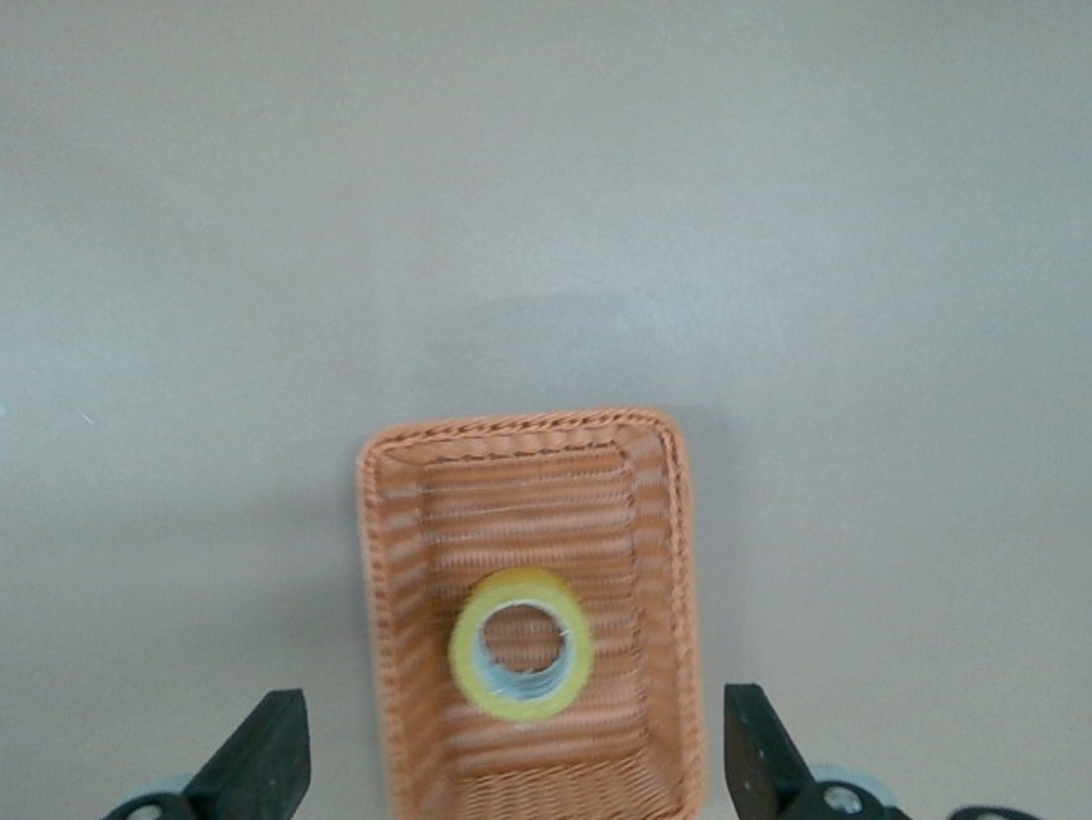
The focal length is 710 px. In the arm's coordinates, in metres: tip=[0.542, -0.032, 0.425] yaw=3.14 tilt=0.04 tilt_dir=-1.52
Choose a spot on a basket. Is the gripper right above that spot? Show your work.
Basket: pixel (577, 494)
Where the gripper would land: (546, 476)
Offset right in the picture ≈ 0.025 m
Offset up in the picture ≈ -0.015 m
Picture right, in the arm's axes = (cos(yaw), sin(yaw)) = (cos(3.14), sin(3.14)) = (-1.000, 0.002)
Picture up, in the arm's axes = (-sin(yaw), cos(yaw)) = (-0.002, -1.000)
Move = offset right * picture right + offset up * picture up = 0.025 * (-1.000, 0.002) + (-0.015) * (-0.002, -1.000) = (-0.025, 0.015) m
Target = tip + move = (0.542, -0.032) + (-0.025, 0.015) = (0.517, -0.017) m
Length of the move = sqrt((-0.025)^2 + 0.015^2) = 0.029 m
Lined up (within 0.02 m)? 0.029 >= 0.02, so no
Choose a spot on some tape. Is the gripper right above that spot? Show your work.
Tape: pixel (504, 693)
Where the gripper would land: (546, 476)
Offset right in the picture ≈ -0.037 m
Offset up in the picture ≈ -0.173 m
Picture right, in the arm's axes = (cos(yaw), sin(yaw)) = (cos(3.14), sin(3.14)) = (-1.000, 0.002)
Picture up, in the arm's axes = (-sin(yaw), cos(yaw)) = (-0.002, -1.000)
Move = offset right * picture right + offset up * picture up = -0.037 * (-1.000, 0.002) + (-0.173) * (-0.002, -1.000) = (0.037, 0.173) m
Target = tip + move = (0.542, -0.032) + (0.037, 0.173) = (0.579, 0.141) m
Length of the move = sqrt(0.037^2 + 0.173^2) = 0.177 m
Lined up (within 0.02 m)? 0.177 >= 0.02, so no
